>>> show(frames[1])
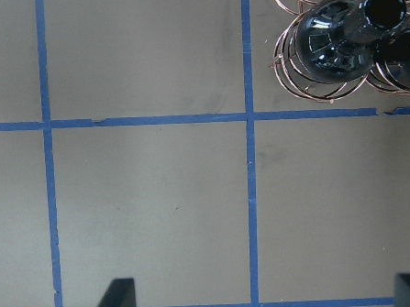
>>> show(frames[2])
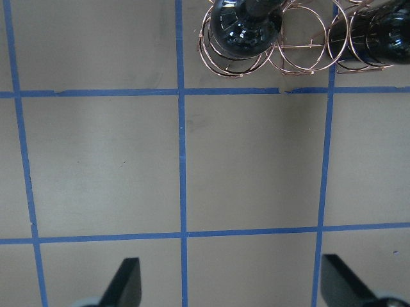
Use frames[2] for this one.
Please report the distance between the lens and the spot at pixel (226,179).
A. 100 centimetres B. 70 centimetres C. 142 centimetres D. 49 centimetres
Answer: D. 49 centimetres
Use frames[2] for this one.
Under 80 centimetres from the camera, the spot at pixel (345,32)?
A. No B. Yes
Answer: B. Yes
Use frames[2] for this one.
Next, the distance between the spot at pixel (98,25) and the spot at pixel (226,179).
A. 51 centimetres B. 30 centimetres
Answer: B. 30 centimetres
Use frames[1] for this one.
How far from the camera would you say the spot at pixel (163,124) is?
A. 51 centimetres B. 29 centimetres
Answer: A. 51 centimetres
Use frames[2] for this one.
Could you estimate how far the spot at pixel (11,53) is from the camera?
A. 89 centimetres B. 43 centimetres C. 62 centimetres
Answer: B. 43 centimetres
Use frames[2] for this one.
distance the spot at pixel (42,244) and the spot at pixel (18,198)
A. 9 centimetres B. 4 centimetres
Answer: A. 9 centimetres
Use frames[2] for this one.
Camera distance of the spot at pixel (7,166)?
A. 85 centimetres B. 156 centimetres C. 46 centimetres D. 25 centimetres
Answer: C. 46 centimetres
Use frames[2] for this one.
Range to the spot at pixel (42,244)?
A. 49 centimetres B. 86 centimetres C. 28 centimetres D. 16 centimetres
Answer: A. 49 centimetres
